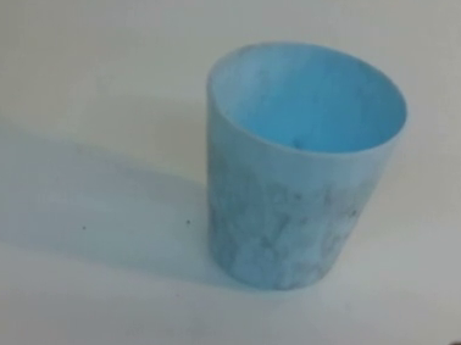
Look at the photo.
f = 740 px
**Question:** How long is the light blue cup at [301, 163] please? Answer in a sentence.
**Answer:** It's about 0.104 m long.

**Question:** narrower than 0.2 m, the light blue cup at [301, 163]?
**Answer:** yep

